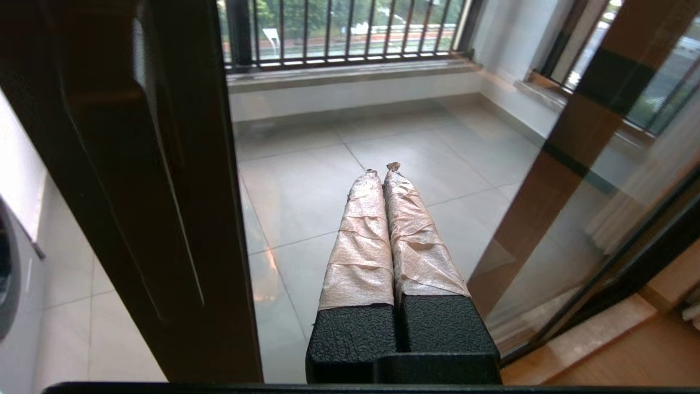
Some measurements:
Operator: The spot at (x=37, y=207) is how far from the camera? In m, please. Format: JSON
Robot: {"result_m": 1.28}
Operator: How long would a straight line from the spot at (x=37, y=207) to the spot at (x=408, y=129) be? In m, please. Format: JSON
Robot: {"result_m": 1.84}
Operator: If I'm looking through this camera, how far away is the spot at (x=279, y=47)? In m, please. Format: JSON
Robot: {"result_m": 1.89}
Operator: Is the distance from the camera to the spot at (x=408, y=129) greater than the distance to the spot at (x=3, y=301)? Format: JSON
Robot: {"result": true}
Operator: Tell me the distance from the camera to the spot at (x=270, y=181). In m, please. Format: JSON
Robot: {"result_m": 1.73}
Operator: Guess how far the spot at (x=75, y=265) is from the lens. In m, please. Format: JSON
Robot: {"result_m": 1.27}
Operator: what depth is the spot at (x=135, y=341) at
In m, please. Format: JSON
Robot: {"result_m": 1.10}
